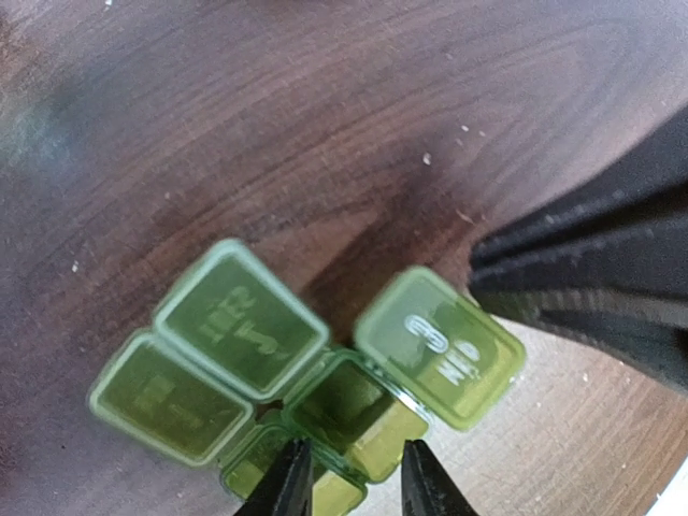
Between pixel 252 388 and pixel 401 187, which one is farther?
pixel 401 187

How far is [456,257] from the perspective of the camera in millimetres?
125

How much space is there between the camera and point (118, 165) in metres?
0.103

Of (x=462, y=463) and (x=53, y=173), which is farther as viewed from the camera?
(x=462, y=463)

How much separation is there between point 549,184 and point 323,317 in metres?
0.107

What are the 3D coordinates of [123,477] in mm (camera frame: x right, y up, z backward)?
(-86, -78, -100)

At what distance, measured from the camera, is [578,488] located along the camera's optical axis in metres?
0.137

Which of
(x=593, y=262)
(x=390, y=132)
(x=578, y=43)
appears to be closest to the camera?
(x=593, y=262)

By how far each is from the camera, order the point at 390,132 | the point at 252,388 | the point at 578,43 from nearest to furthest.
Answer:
the point at 252,388
the point at 390,132
the point at 578,43

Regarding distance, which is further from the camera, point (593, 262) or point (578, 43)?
point (578, 43)

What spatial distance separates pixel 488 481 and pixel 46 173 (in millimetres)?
212

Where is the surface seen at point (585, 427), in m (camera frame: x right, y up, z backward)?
(0.110, -0.075, -0.137)

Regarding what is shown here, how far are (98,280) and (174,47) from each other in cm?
8.9

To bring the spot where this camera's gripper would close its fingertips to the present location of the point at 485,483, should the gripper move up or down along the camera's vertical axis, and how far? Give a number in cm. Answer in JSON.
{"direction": "down", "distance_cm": 3.7}

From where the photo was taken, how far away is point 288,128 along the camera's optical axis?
11.5cm

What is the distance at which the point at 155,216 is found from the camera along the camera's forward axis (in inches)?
4.17

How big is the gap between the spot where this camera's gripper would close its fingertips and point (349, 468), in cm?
0.6

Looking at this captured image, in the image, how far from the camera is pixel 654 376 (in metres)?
0.065

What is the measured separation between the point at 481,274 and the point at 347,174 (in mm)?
60

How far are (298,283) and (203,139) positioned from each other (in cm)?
5.8

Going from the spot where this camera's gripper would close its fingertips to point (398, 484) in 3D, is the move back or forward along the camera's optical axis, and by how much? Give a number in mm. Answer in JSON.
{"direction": "forward", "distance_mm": 27}

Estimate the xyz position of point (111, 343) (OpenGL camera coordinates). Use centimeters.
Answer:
(-8.2, -2.5, -10.2)

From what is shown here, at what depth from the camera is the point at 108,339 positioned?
102 mm

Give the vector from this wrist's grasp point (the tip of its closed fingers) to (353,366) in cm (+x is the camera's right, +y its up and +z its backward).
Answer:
(-0.1, 2.4, -1.1)

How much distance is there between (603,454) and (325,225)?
7.05 inches

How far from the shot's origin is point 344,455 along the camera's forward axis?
0.314 feet

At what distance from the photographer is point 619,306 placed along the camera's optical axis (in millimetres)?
50
